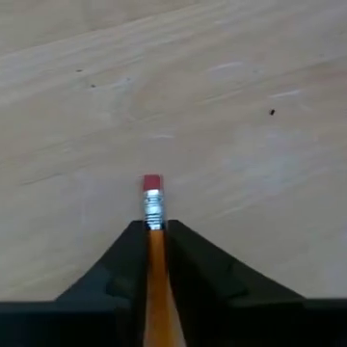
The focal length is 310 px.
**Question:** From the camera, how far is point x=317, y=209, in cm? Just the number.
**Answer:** 11.5

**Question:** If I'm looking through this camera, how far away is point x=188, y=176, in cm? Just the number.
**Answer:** 11.0

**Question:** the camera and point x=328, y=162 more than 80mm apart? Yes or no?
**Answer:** Yes

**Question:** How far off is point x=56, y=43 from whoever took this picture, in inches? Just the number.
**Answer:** 4.5

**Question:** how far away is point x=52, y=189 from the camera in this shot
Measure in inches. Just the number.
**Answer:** 3.9

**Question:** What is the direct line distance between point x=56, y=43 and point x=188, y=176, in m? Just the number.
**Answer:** 0.071

